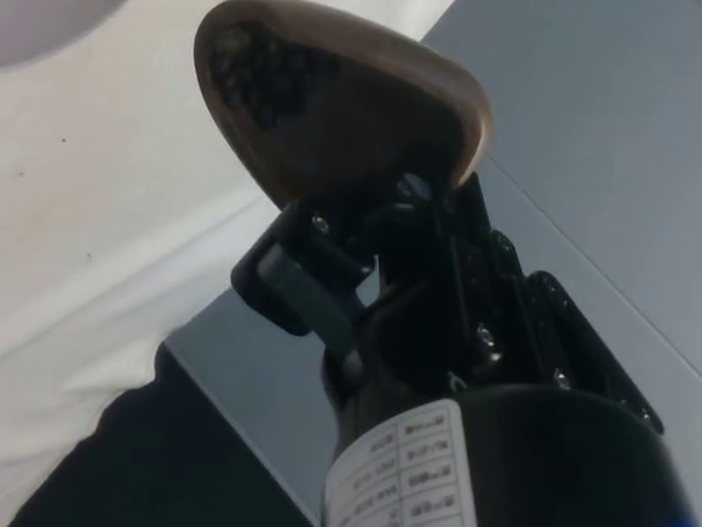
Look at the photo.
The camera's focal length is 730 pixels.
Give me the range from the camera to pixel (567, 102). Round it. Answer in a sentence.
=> From the lens, pixel (567, 102) is about 45 inches away.
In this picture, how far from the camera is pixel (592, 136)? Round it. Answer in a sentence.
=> From the lens, pixel (592, 136) is about 44 inches away.
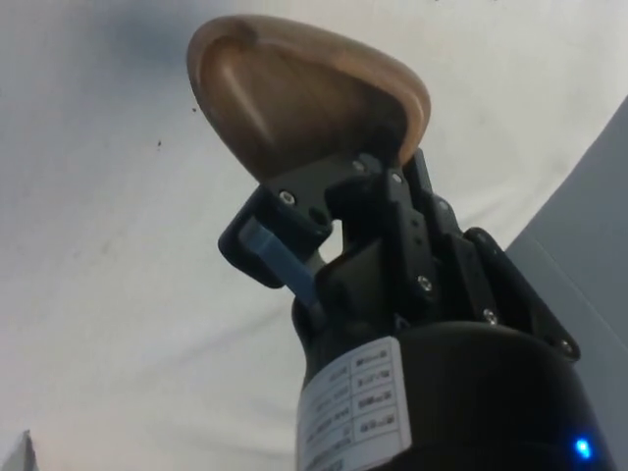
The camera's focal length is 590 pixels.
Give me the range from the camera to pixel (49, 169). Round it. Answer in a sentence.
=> From the lens, pixel (49, 169) is about 13 inches away.
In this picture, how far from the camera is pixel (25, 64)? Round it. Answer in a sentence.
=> From the lens, pixel (25, 64) is about 11 inches away.
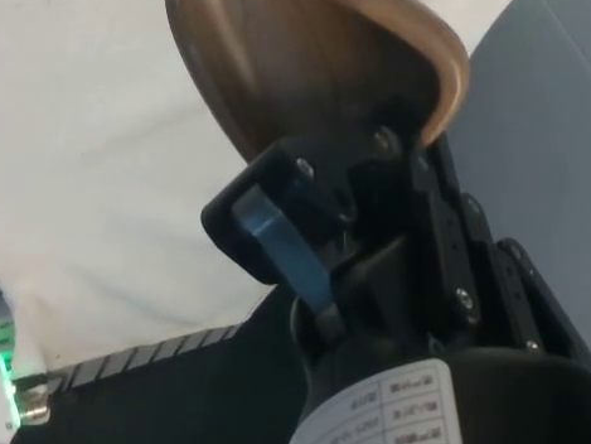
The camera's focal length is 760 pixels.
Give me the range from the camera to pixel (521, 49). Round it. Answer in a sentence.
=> From the lens, pixel (521, 49) is about 51 inches away.
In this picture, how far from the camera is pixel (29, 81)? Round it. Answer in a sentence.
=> From the lens, pixel (29, 81) is about 19 inches away.
